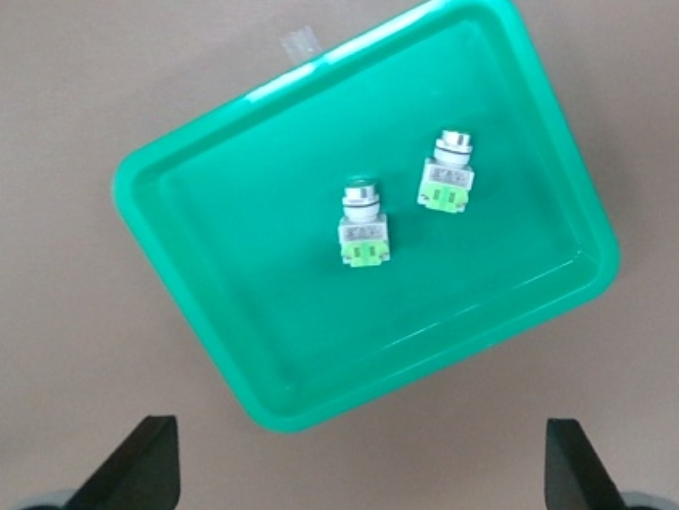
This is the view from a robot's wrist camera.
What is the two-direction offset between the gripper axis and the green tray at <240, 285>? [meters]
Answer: It's 0.126 meters to the left and 0.043 meters down.
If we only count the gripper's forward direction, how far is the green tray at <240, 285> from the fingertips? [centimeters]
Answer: 35.2 centimeters ahead.
